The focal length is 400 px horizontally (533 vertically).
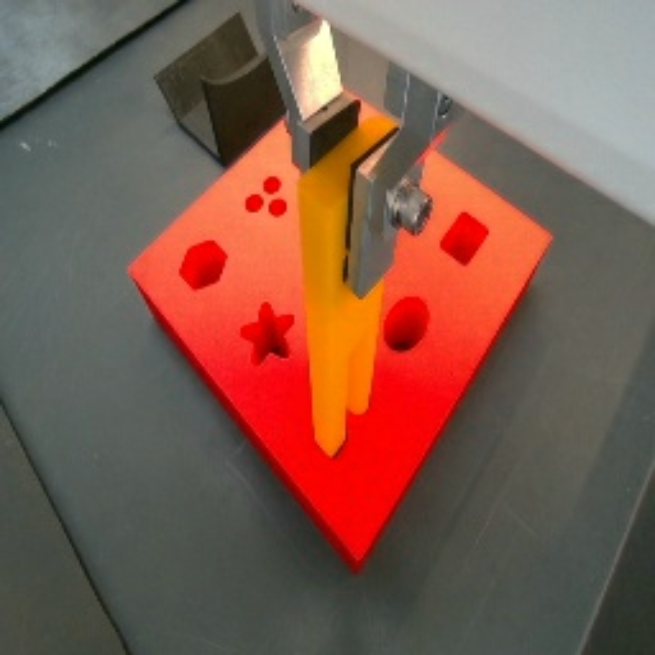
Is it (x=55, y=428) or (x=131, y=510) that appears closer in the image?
(x=131, y=510)

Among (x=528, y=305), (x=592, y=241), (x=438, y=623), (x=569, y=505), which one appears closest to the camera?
(x=438, y=623)

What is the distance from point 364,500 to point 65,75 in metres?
0.51

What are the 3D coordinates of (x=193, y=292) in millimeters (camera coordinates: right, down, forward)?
(-92, -20, 291)

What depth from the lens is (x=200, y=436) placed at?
0.981ft

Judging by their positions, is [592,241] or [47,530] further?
[592,241]

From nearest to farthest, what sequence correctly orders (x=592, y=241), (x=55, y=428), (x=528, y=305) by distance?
1. (x=55, y=428)
2. (x=528, y=305)
3. (x=592, y=241)

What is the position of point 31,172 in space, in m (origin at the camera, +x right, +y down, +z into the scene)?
(-0.305, -0.126, 0.421)

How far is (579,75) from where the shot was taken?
2.28 inches

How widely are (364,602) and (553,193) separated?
1.071 ft

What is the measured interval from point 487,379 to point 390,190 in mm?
232

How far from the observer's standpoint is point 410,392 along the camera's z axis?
254mm

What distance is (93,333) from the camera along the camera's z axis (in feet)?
1.11

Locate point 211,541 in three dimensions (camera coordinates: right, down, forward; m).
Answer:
(-0.074, 0.107, 0.270)

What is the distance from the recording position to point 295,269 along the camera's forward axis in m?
0.29

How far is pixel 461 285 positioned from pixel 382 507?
0.432 ft

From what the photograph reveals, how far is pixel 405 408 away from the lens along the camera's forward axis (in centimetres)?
25.0

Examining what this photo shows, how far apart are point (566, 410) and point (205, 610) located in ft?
0.90

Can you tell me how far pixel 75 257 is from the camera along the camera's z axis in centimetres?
37.3

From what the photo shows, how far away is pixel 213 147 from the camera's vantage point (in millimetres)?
415

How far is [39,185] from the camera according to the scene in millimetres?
413

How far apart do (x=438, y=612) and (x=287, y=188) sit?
0.25 meters
